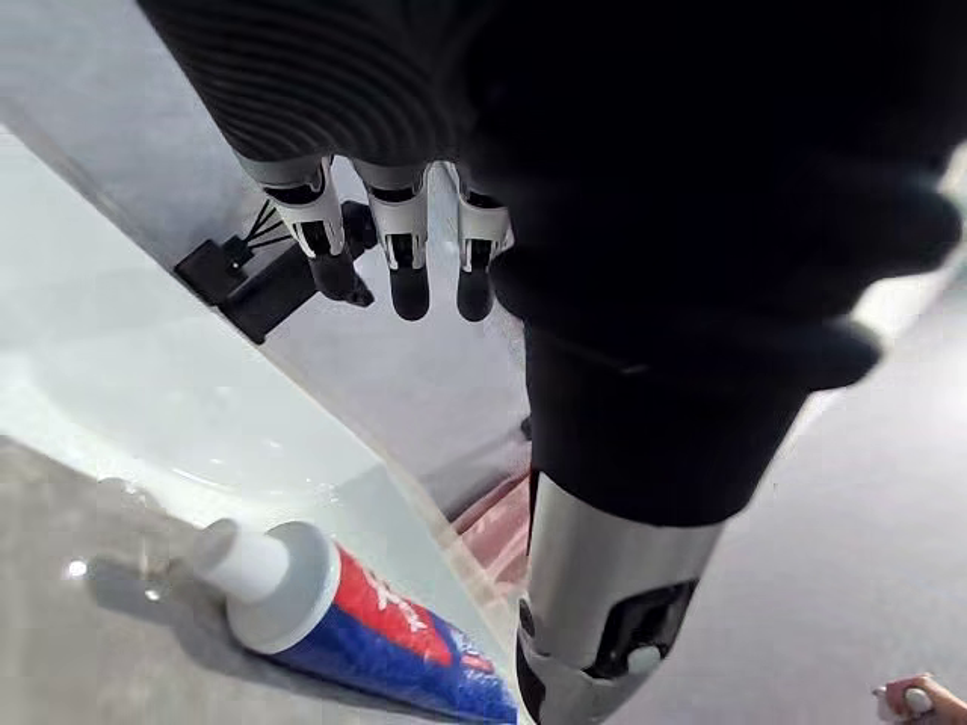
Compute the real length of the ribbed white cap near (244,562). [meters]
0.022 m
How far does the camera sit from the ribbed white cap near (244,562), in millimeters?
112 mm
